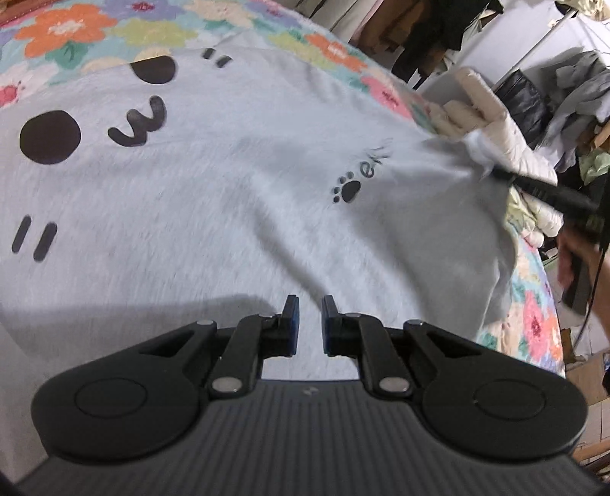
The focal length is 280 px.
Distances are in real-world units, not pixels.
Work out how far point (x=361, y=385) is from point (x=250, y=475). Roughly 0.035 metres in a straight line.
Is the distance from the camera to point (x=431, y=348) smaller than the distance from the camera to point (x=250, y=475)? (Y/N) N.
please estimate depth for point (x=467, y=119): The camera is 0.555 metres from point (x=467, y=119).
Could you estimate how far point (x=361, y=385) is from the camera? It's about 0.062 metres away.
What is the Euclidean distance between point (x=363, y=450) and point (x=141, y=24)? Around 0.485 metres.
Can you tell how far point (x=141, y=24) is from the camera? Depth: 0.264 metres.
